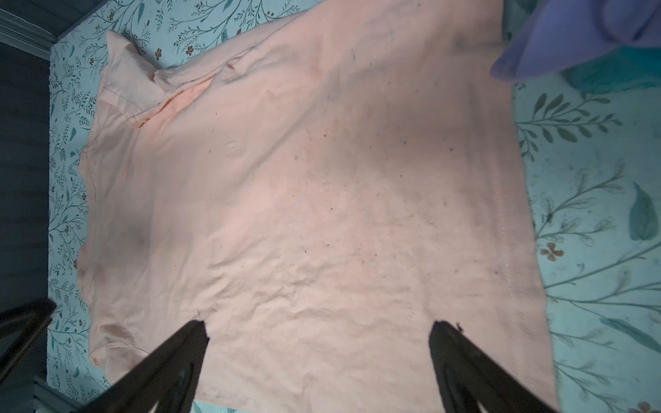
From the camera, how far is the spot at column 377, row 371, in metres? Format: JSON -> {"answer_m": 0.215}
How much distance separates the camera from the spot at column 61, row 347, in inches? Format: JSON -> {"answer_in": 18.7}
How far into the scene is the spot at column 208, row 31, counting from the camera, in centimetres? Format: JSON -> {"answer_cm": 32.4}
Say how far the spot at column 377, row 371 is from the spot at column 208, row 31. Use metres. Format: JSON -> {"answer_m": 0.439}
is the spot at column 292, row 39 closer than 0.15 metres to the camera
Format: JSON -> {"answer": false}
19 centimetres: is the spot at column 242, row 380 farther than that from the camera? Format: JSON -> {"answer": true}
